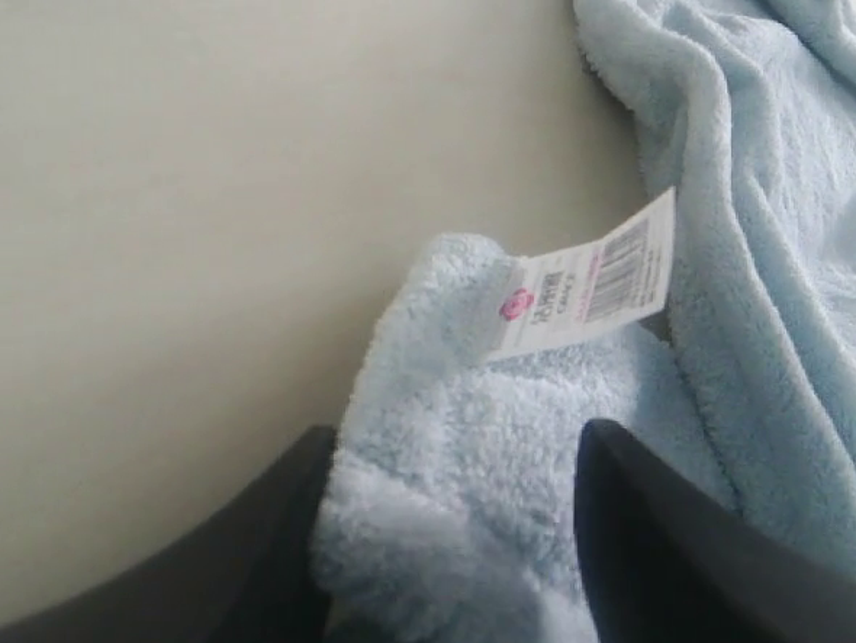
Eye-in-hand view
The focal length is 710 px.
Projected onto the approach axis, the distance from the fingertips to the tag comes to 3.7 cm.
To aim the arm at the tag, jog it 2.4 cm to the right and 2.8 cm up.
